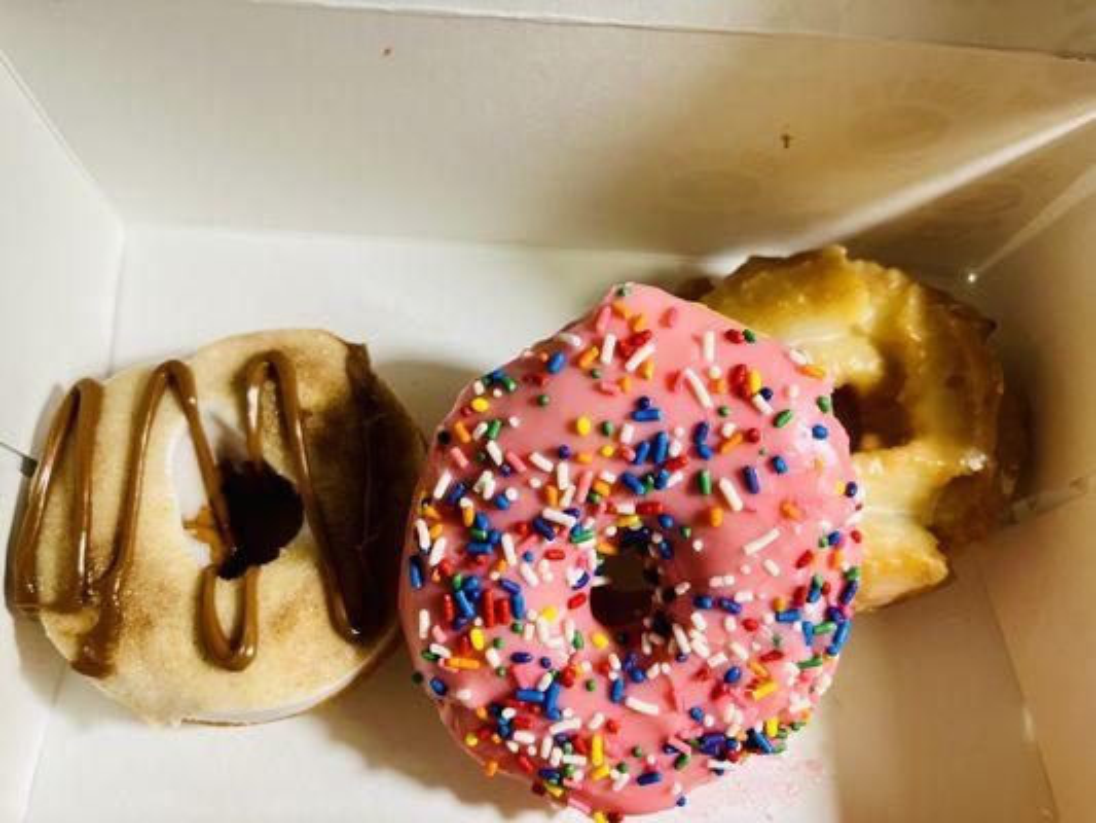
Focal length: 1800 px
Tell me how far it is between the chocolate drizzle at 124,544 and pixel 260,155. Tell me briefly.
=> approx 9.2 centimeters
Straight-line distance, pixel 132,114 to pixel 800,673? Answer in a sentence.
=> They're about 17.9 centimeters apart.
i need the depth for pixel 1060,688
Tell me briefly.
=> Roughly 37.5 centimeters.
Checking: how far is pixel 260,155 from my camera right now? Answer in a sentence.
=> The camera is 38.9 centimeters from pixel 260,155.
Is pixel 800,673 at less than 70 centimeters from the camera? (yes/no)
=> Yes.
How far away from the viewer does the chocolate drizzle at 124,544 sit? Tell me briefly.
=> Estimated at 35.1 centimeters.
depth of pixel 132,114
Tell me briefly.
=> Around 37.7 centimeters.
